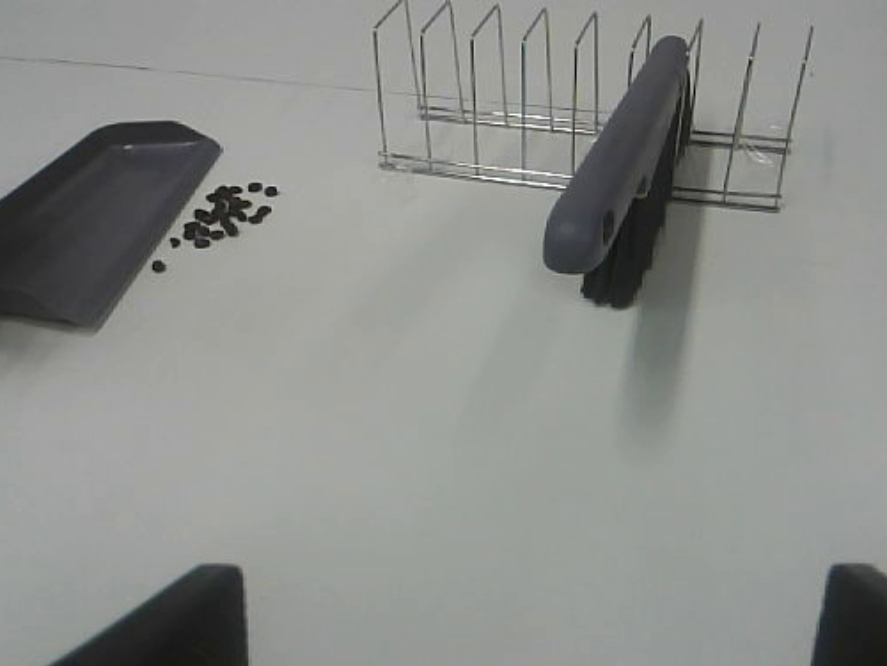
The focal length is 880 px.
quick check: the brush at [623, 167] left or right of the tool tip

Right.

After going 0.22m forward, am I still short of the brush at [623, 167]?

Yes.

